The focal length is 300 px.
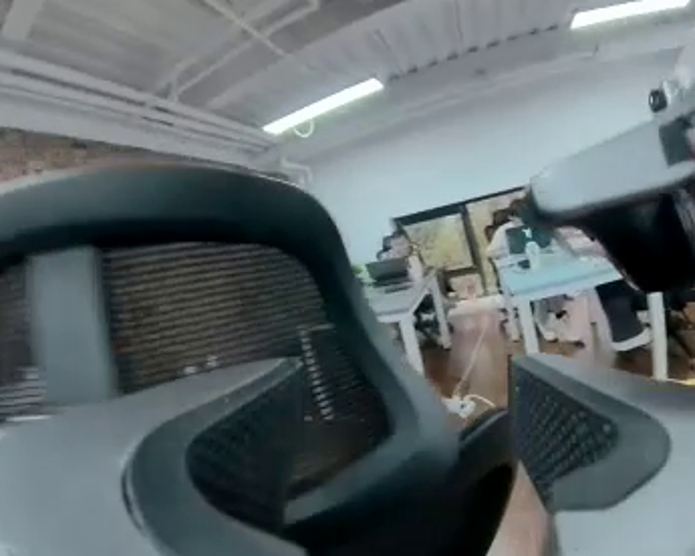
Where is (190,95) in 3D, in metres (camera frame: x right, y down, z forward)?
(-1.660, -1.783, 2.562)

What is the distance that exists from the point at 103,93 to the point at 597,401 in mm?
3241

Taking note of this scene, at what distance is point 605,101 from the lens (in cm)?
232.0

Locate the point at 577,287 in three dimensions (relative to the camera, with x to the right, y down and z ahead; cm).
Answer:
(99.4, 8.2, 113.9)

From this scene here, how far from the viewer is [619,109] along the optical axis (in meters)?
2.273

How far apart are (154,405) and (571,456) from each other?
0.138m

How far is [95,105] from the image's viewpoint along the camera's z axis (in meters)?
1.887

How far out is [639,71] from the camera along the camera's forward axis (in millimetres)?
2034

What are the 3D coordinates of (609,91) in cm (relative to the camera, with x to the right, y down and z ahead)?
(296.4, -194.5, 226.7)

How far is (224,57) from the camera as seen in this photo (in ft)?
7.259

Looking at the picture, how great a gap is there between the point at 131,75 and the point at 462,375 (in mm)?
3633

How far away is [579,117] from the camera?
8.183 ft

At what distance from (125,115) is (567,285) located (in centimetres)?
351.3

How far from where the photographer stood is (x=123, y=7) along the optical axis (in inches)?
52.75

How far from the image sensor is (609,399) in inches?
3.02

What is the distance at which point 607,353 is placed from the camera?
4.629ft
